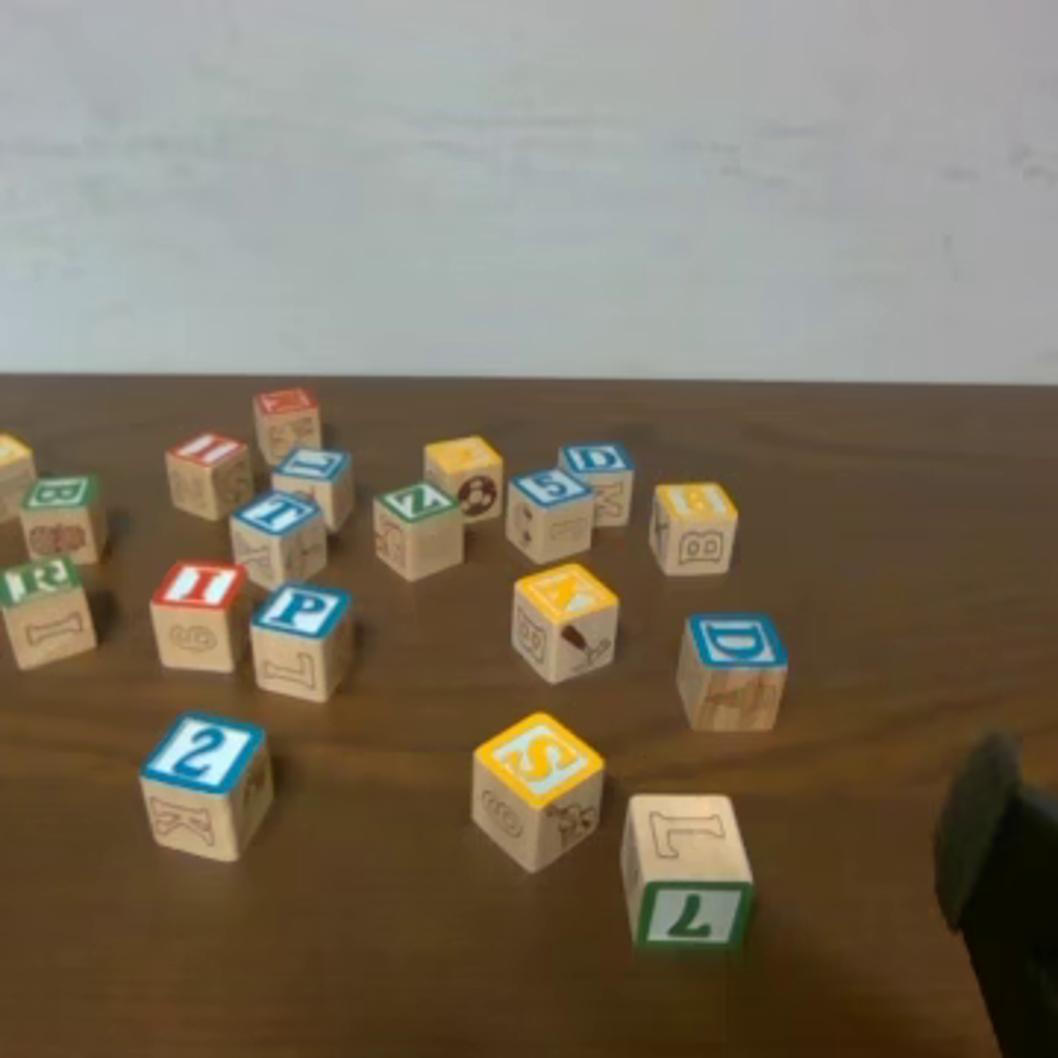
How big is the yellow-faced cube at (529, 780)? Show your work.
True size ≈ 4.1 cm
Edge pixels: (490, 741), (586, 837)
Apparent size = √((586 - 490)² + (837 - 741)²) = 136 px
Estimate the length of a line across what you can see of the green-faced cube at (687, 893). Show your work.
True size ≈ 4.0 cm
Edge pixels: (687, 797), (687, 947)
Apparent size = 947 - 797 = 150 px
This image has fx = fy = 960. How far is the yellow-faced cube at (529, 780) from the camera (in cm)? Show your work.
Depth = focal length × true size / apparent size = 960 × 4.1 / 136 = 28.9 cm
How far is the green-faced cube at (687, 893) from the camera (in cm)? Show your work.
Depth = focal length × true size / apparent size = 960 × 4.0 / 150 = 25.6 cm
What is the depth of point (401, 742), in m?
0.34
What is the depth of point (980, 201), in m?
0.55
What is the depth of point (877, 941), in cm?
26.5
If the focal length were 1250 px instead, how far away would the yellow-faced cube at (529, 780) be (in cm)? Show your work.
Depth = focal length × true size / apparent size = 1250 × 4.1 / 136 = 37.7 cm
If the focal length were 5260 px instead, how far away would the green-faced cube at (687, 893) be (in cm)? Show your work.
Depth = focal length × true size / apparent size = 5260 × 4.0 / 150 = 140.3 cm
